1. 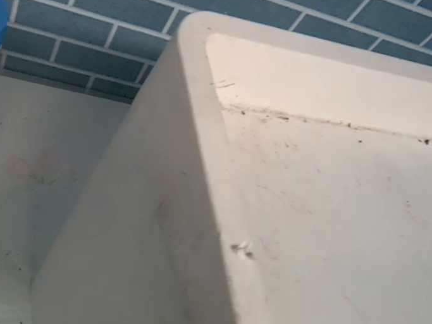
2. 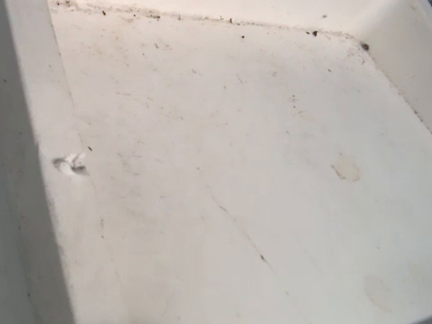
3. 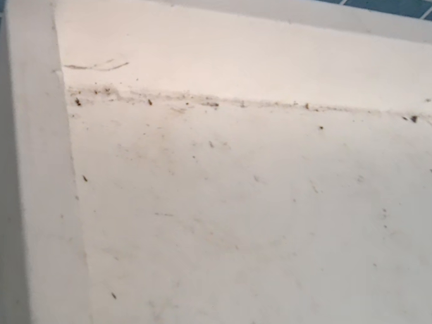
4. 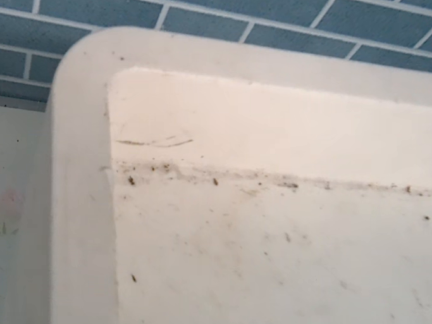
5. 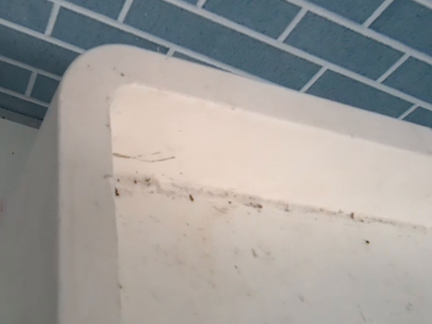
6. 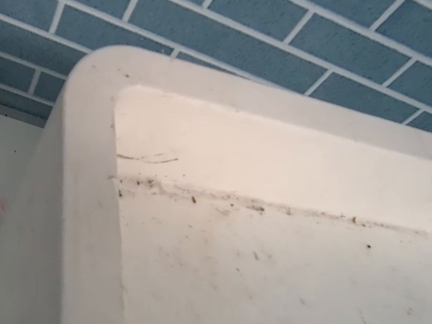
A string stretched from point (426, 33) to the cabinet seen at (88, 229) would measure 452 mm.
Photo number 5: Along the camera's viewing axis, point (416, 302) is 204 mm out.
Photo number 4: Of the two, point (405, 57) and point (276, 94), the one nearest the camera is point (276, 94).
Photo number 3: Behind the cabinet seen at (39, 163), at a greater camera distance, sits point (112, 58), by 56 mm.
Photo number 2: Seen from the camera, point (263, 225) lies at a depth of 175 mm.
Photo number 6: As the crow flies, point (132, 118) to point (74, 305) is 64 mm.
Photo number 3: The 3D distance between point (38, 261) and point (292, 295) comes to 100 mm.
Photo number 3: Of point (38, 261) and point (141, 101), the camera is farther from point (141, 101).
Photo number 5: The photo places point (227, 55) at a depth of 457 mm.
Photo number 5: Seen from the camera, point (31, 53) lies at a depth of 409 mm.
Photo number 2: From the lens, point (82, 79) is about 159 mm away.
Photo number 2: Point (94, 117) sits 153 mm from the camera.
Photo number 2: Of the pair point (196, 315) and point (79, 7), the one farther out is point (79, 7).
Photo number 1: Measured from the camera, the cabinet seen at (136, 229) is 208 mm away.
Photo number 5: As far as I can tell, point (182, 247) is 150 mm from the camera.
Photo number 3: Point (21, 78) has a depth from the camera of 104 mm.
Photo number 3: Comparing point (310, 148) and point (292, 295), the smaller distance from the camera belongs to point (292, 295).
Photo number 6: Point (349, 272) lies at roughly 196 mm from the camera.
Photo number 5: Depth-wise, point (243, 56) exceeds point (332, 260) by 273 mm.
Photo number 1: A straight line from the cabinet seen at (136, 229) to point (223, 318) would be 72 mm long.
